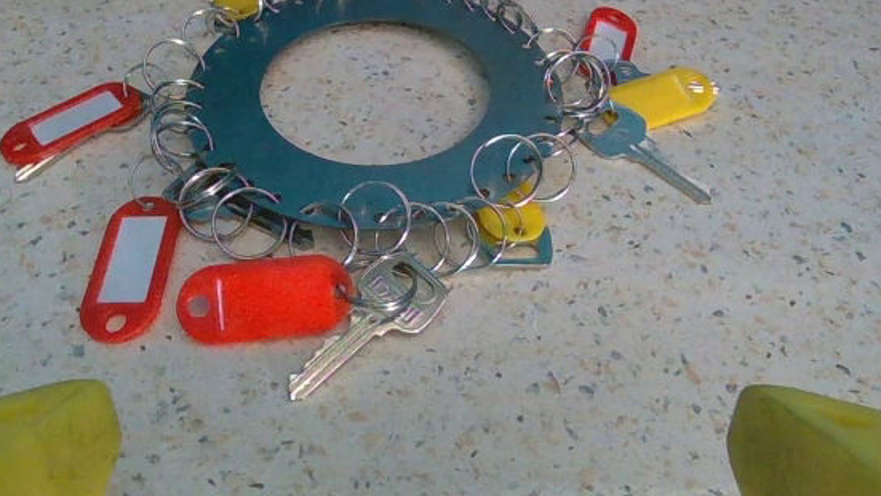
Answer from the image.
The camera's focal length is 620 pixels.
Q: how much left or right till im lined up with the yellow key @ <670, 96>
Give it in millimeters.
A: 97 mm to the right.
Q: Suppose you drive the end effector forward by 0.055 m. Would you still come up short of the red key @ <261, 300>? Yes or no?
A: Yes.
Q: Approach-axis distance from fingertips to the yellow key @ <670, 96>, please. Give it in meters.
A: ~0.167 m.
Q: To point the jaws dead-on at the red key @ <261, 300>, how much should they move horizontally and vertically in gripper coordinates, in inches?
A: 1.8 in to the left / 1.3 in down.
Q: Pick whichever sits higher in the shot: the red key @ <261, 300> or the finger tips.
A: The red key @ <261, 300>.
